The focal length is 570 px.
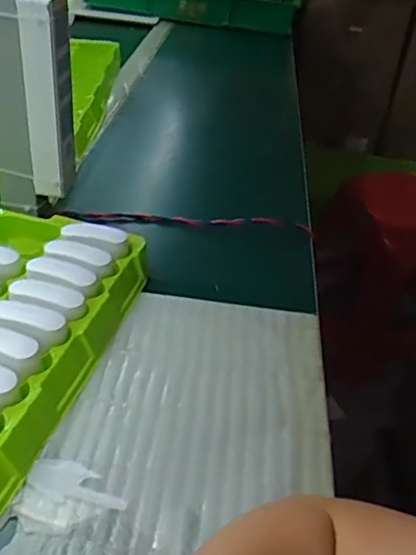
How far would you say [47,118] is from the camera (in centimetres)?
55.3

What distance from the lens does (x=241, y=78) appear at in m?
1.56

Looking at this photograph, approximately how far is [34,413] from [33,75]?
31.2 centimetres

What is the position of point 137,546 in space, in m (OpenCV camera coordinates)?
(-0.042, 0.162, 0.352)

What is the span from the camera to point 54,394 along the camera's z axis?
42.5cm

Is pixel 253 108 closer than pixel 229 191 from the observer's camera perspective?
Yes

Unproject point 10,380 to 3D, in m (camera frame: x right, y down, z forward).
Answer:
(-0.136, 0.071, 0.401)

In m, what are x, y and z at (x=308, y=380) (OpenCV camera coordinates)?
(0.083, 0.085, 0.476)

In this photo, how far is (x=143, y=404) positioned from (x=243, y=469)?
0.296ft

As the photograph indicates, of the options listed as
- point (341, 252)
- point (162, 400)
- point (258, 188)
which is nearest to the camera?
point (162, 400)

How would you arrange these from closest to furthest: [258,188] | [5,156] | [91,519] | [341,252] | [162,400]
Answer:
[91,519]
[162,400]
[5,156]
[341,252]
[258,188]

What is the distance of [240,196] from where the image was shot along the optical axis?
1.82 m

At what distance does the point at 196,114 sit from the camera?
1770mm

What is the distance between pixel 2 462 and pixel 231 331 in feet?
0.73

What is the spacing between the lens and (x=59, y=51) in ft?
1.74

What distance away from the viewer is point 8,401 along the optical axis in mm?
396

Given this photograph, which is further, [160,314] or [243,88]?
[243,88]

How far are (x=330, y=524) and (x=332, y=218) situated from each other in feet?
4.31

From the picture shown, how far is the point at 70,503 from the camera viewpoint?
1.209 ft

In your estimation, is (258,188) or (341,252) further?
(258,188)

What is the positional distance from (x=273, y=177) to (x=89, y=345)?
50.63 inches

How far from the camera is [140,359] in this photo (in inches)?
18.57

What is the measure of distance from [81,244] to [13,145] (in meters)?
0.14
